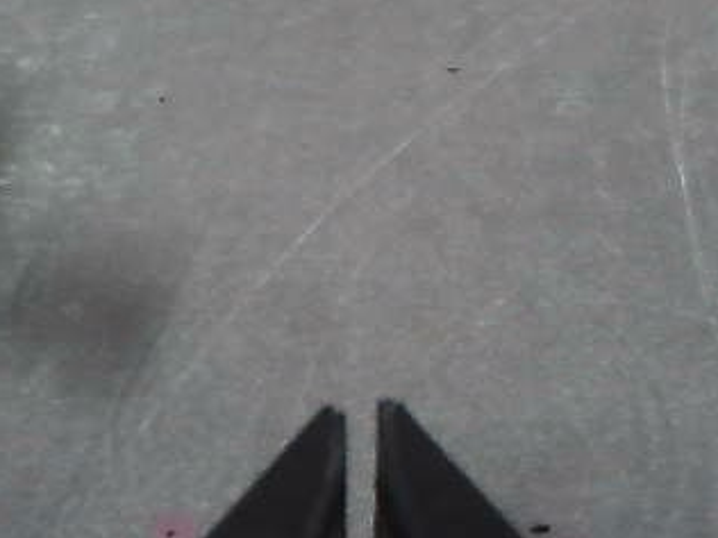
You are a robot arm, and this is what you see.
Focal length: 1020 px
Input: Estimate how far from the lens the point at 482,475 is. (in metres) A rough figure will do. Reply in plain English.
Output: The point at 482,475 has a depth from the camera of 0.27 m.
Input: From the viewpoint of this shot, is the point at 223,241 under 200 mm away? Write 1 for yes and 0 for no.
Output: 0
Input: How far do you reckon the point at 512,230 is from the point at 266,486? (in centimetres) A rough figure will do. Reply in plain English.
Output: The estimated distance from the point at 266,486 to the point at 512,230 is 26 cm.
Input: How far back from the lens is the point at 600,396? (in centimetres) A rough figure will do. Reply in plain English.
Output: The point at 600,396 sits 29 cm from the camera.
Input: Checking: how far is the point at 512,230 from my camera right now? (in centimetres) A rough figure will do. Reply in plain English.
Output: The camera sees the point at 512,230 at a depth of 35 cm.
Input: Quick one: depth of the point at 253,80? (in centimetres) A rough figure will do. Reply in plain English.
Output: The point at 253,80 lies at roughly 43 cm from the camera.
